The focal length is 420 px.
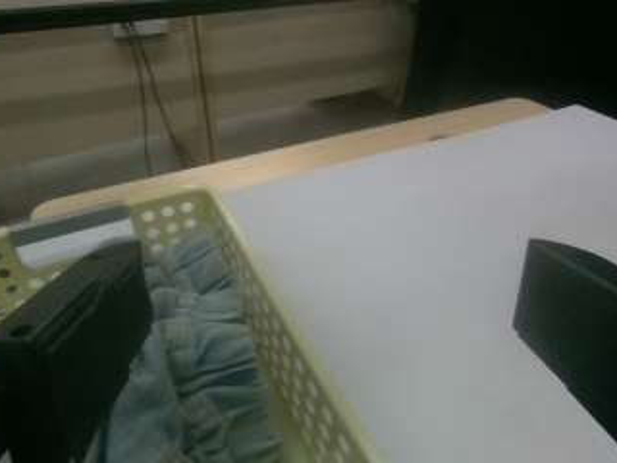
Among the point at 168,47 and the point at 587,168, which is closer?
the point at 587,168

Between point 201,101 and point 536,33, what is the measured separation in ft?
3.643

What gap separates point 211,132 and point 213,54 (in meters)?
0.284

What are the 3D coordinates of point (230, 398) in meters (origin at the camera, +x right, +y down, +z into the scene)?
(-0.040, 0.086, 0.214)

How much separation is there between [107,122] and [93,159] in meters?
0.421

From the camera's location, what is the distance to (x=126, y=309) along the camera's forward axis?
0.080 m

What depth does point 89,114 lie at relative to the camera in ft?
4.381

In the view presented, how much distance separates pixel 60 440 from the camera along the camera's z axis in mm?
59

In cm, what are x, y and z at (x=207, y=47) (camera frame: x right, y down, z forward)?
(-35.2, -63.9, 143.3)

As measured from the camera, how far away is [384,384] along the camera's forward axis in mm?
289

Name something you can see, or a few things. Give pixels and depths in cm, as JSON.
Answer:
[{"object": "cloth", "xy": [193, 377], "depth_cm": 20.8}, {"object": "basket wall", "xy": [268, 290], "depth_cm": 24.1}]

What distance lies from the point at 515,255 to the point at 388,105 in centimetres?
182.4

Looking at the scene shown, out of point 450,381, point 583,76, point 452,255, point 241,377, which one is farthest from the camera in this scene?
point 583,76

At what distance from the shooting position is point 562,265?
0.084 meters

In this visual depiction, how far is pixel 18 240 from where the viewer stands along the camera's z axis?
281 mm

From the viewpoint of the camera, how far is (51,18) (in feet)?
2.859

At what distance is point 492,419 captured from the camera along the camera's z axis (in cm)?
27.3
